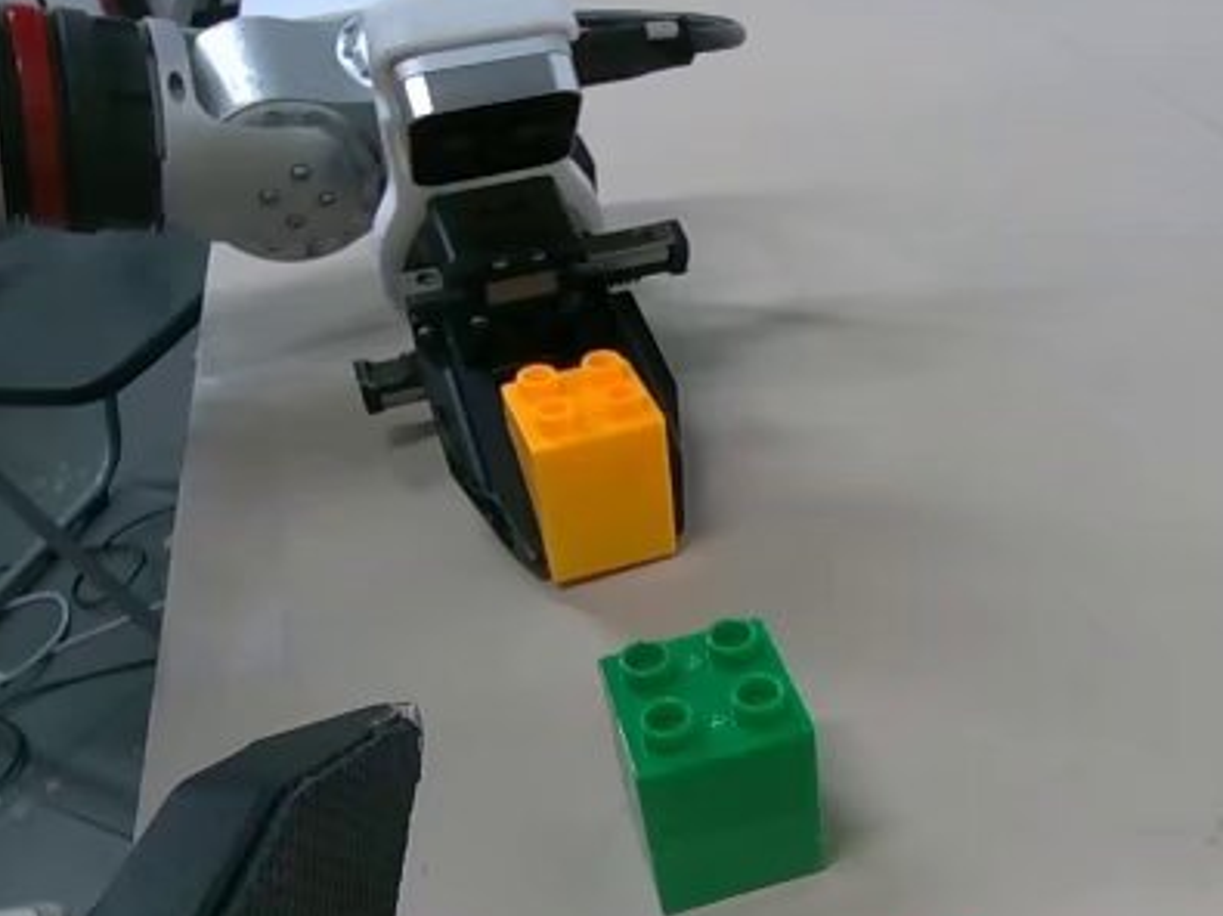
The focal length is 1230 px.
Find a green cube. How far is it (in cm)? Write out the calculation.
Location: (716, 734)
Edge pixels: (688, 638), (755, 886)
Apparent size = √((755 − 688)² + (886 − 638)²) = 257 px
True size ≈ 4.5 cm
Distance from the camera = focal length × true size / apparent size = 1230 × 4.5 / 257 = 21.5 cm
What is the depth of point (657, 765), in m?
0.194
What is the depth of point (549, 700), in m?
0.260
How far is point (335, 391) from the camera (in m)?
0.374
